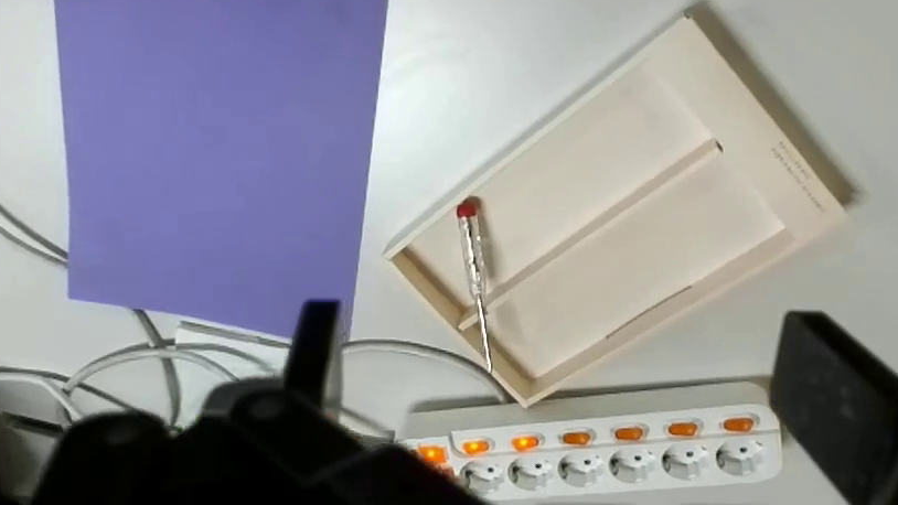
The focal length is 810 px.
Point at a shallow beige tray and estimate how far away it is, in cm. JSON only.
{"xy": [659, 192], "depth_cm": 59.7}
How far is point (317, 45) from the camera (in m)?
0.602
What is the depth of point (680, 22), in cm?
52.3
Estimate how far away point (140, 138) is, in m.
0.663
